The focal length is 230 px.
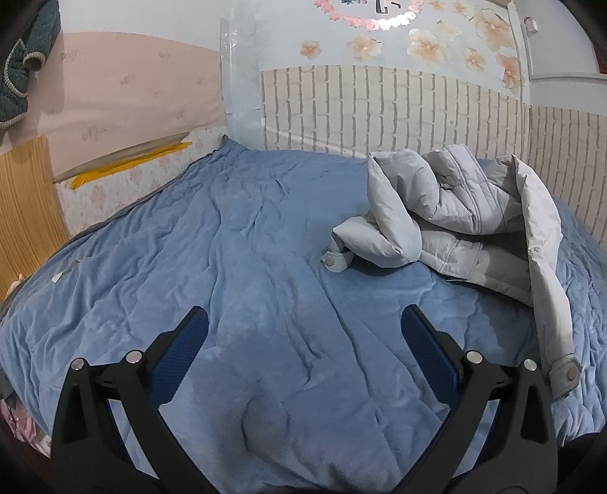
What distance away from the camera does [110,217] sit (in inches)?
25.36

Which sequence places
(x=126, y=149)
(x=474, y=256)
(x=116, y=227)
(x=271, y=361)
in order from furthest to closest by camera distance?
(x=126, y=149)
(x=116, y=227)
(x=474, y=256)
(x=271, y=361)

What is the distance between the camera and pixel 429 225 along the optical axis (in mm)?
428

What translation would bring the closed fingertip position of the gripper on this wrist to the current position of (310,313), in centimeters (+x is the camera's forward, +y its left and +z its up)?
(21.9, -1.1, -7.1)

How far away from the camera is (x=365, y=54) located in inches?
39.81

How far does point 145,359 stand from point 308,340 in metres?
0.272

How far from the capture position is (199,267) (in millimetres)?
444

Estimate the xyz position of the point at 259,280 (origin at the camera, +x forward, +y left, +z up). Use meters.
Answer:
(0.411, 0.080, -0.063)

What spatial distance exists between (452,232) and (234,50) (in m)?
1.643

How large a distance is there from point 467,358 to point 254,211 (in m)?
0.627

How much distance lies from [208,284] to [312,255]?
0.211 meters

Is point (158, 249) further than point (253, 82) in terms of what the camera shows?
No

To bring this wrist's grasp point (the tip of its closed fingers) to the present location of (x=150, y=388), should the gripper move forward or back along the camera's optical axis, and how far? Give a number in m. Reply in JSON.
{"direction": "back", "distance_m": 0.076}

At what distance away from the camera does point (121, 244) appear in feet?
1.439

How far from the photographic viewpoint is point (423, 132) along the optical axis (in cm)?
116.7

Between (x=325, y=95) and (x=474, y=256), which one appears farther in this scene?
(x=325, y=95)

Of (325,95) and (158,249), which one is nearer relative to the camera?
(158,249)

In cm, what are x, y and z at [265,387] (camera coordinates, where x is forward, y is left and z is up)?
(24.5, 4.7, -17.3)

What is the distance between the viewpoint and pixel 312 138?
136.0cm

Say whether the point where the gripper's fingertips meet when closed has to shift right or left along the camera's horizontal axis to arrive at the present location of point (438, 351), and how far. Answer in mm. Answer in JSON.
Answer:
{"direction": "right", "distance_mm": 51}

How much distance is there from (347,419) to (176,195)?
876 mm

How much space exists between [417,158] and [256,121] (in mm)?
1307

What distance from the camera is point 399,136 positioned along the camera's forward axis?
4.014 ft

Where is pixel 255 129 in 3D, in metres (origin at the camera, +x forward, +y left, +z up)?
(1.392, 0.321, 0.763)

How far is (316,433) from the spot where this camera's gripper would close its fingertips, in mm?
180

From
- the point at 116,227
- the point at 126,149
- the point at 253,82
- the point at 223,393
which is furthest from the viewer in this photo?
the point at 253,82

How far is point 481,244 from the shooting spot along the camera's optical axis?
14.84 inches
